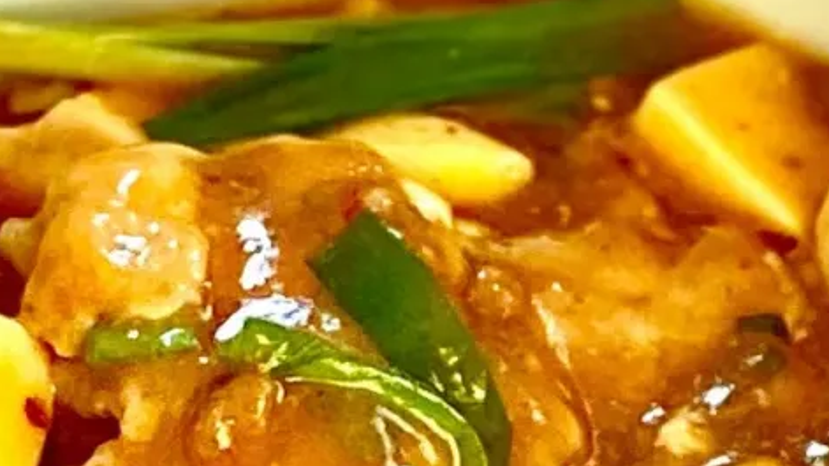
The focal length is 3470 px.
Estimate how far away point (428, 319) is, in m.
0.260
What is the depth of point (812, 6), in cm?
30.0
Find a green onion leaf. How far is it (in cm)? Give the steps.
Position in the image: (440, 65)
Edge pixels: (150, 123), (678, 13)
Span in pixels = √((678 - 150)² + (123 - 13)²) = 539 px
Actual span ≈ 4.6 cm
Distance from the camera = focal length · actual span / span in pixels = 3470 · 4.6 / 539 = 29.6 cm
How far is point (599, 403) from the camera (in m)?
0.273
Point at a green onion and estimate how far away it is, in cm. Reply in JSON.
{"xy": [474, 393], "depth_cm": 26.0}
